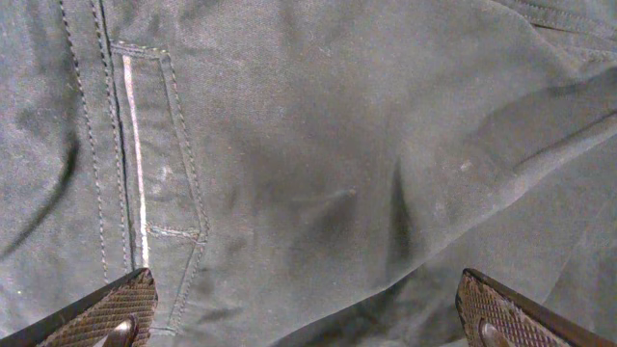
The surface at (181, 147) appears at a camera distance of 9.9 centimetres.
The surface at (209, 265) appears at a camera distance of 11.8 centimetres.
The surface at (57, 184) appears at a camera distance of 9.8 centimetres.
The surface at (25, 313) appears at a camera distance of 10.8 centimetres.
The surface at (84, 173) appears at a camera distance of 10.2 centimetres.
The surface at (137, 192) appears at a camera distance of 10.5 centimetres.
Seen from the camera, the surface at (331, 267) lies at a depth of 12.9 centimetres.
